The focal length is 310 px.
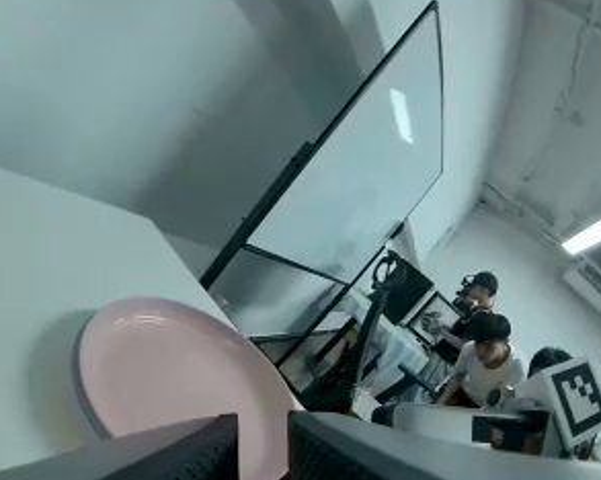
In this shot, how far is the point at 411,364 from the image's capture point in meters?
2.121

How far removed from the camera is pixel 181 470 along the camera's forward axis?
6.5 centimetres

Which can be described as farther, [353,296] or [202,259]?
[353,296]

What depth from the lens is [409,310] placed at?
99.13 inches

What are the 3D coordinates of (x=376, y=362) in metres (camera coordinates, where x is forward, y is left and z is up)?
(2.122, -0.558, -0.870)

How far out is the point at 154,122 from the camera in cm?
75.2

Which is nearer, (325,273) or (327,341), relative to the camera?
(325,273)

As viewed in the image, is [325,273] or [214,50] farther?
[325,273]

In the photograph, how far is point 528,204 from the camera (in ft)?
13.786

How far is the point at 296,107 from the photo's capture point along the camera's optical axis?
1083 millimetres

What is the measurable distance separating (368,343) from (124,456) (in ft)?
4.063

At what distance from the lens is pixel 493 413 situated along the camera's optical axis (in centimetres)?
19.8

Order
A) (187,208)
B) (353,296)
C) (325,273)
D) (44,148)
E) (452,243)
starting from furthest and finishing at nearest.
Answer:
(452,243) > (353,296) > (325,273) > (187,208) > (44,148)

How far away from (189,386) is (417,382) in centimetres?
147.4

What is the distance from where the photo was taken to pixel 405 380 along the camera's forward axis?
4.977 feet

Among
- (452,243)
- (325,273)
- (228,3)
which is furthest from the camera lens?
(452,243)

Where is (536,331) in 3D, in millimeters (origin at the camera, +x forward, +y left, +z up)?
(4168, -3700, -1344)

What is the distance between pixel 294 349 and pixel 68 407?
1.930 metres

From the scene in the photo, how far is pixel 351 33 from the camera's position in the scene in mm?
844

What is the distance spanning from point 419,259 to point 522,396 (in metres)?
4.211

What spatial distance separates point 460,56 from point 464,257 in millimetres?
3979

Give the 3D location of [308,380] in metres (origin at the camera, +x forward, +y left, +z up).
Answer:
(2.315, -0.080, -1.110)

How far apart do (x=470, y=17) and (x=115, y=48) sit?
5.276ft
